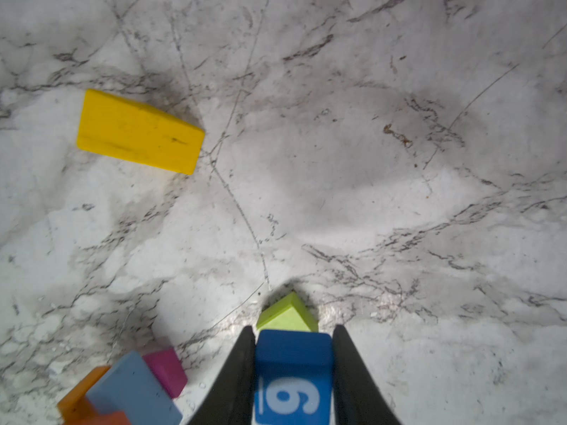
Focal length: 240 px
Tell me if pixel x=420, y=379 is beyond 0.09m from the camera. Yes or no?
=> yes
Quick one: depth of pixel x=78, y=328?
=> approximately 20.5cm
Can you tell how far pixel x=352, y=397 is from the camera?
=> approximately 6.3cm
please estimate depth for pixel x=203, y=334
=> approximately 18.7cm
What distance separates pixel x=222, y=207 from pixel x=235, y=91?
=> approximately 6.9cm
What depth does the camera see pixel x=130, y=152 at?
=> approximately 13.7cm
